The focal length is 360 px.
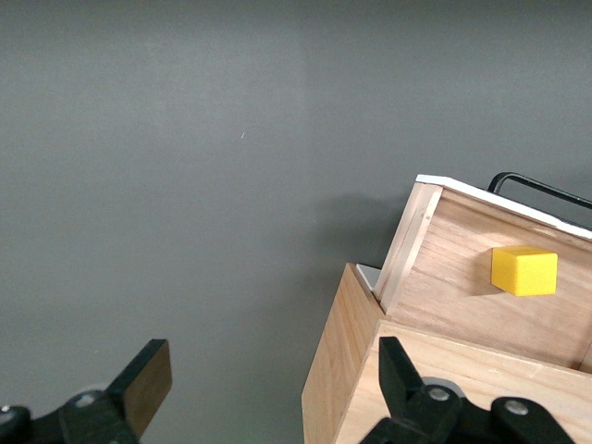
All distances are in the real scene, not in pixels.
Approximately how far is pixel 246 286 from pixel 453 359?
324 mm

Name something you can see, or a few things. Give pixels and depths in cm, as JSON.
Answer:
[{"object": "block", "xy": [524, 269], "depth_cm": 40.5}, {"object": "open drawer", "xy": [482, 277], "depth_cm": 46.0}]

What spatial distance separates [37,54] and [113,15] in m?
0.121

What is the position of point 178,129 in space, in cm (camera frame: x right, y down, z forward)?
(-17.8, -14.1, 52.5)

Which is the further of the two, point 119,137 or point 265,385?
point 265,385

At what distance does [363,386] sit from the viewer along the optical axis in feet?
1.275

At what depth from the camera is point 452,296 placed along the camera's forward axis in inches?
18.25

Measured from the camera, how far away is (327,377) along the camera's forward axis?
0.497 metres

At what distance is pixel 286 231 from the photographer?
56.4 centimetres

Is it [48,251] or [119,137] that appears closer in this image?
[119,137]

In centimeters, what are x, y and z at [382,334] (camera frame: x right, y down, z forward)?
(8.8, 11.4, 37.5)

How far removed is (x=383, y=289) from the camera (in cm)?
43.1

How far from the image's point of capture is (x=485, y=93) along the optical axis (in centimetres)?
52.8

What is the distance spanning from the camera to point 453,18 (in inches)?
19.85

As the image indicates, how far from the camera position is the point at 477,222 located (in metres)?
0.445

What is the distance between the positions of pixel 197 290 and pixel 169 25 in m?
0.394

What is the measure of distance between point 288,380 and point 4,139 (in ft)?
1.906

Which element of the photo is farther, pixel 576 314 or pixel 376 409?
pixel 576 314
